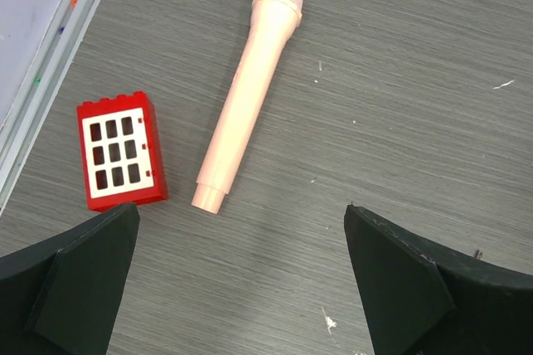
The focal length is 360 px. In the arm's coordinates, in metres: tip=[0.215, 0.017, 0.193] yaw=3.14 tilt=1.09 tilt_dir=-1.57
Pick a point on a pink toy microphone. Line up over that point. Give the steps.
Pink toy microphone: pixel (277, 4)
Spot straight below the gripper: (244, 233)
Gap right in the picture ≈ 0.032 m
Gap up in the picture ≈ 0.204 m
Picture right, in the arm's axes = (cos(yaw), sin(yaw)) = (cos(3.14), sin(3.14)) = (-1.000, 0.002)
Picture up, in the arm's axes = (-sin(yaw), cos(yaw)) = (-0.002, -1.000)
Move = gap right × picture right + gap up × picture up = 0.032 × (-1.000, 0.002) + 0.204 × (-0.002, -1.000) = (-0.032, -0.204) m
Goal = tip + move = (0.215, 0.017) + (-0.032, -0.204) = (0.183, -0.187) m
Length of the move = √((-0.032)² + (-0.204)²) = 0.206 m
Lined up to begin with (within 0.02 m)? 0.206 ≥ 0.02, so no
